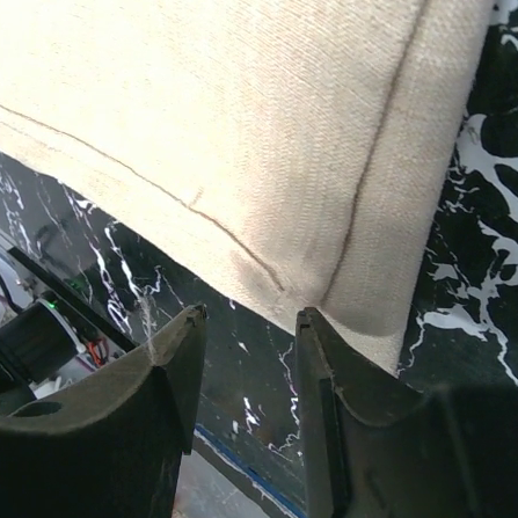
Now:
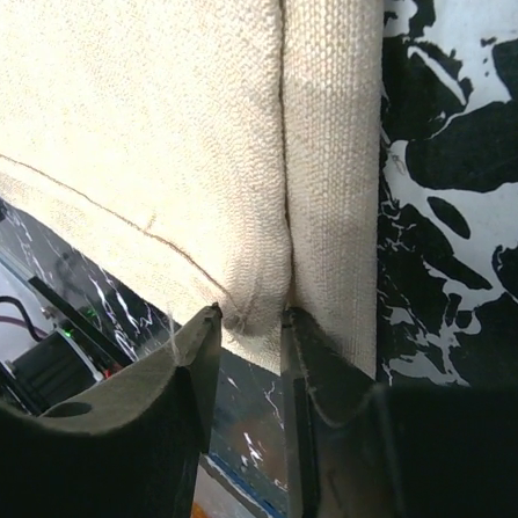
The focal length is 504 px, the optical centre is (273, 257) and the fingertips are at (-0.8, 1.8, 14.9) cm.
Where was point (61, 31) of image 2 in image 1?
[146, 6]
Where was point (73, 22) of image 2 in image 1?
out of view
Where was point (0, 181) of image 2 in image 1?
[26, 148]
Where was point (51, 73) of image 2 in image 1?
[120, 46]
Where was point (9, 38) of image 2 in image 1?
[81, 9]
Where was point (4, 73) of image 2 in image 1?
[64, 43]
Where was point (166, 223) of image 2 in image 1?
[213, 199]
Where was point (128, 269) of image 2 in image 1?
[163, 235]
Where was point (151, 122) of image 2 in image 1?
[223, 100]
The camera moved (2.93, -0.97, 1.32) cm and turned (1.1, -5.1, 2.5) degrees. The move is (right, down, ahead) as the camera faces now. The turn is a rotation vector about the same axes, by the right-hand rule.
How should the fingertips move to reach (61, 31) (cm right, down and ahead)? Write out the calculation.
Match in image 1: (146, 6)
Lens distortion: small
Corrected for the turn = (146, 6) rotated by (-1.1, 5.1, -2.5) degrees = (183, 27)
Parallax in x = 183 − 61 = 122 px
Pixels from centre = 183 − 273 = -90 px
Depth = (focal length × move right − pixels from centre × move ahead) / parallax = (504 × 2.93 − (-90) × 1.32) / 122 = (1476.72 − (-118.8)) / 122 = 1595.52 / 122 = 13.1 cm
Right of the camera = (x − centre x) × depth / focal length = (61 − 273) × 13.1 / 504 = -5.5 cm
Down from the camera = (y − centre y) × depth / focal length = (31 − 257) × 13.1 / 504 = -5.9 cm
Offset = (right, down, depth) − fingertips = (-5.5, -5.9, 13.1) − (-0.8, 1.8, 14.9) = (-4.7, -7.7, -1.8) cm
Between the fingers? no
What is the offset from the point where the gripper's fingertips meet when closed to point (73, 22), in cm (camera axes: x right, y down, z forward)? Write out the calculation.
Match in image 1: out of view, so can't triangulate
Estimated depth ≈ 13.0 cm
Right of the camera = (x − centre x) × depth / focal length = (73 − 273) × 13.0 / 504 = -5.2 cm
Down from the camera = (y − centre y) × depth / focal length = (22 − 257) × 13.0 / 504 = -6.1 cm
Offset = (right, down, depth) − fingertips = (-5.2, -6.1, 13.0) − (-0.8, 1.8, 14.9) = (-4.4, -7.9, -1.9) cm
Between the fingers? no
